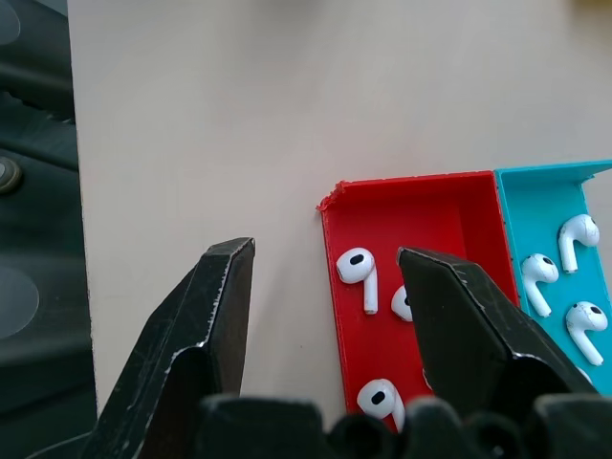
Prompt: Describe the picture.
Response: A black two-fingered gripper hovers over a pale table where white earbuds lie in a red tray and an adjoining turquoise tray.

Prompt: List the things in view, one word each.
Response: Earbuds, trays, table, gripper

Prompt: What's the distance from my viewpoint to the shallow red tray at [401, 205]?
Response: 0.179 m

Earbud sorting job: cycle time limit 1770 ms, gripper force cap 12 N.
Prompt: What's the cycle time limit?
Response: The cycle time limit is 1770 ms.

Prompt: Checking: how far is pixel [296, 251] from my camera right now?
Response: 0.166 m

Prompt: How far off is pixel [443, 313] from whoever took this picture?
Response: 0.079 m

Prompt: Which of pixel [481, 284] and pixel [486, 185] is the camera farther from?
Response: pixel [486, 185]

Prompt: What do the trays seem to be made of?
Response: Thin, hard plastic

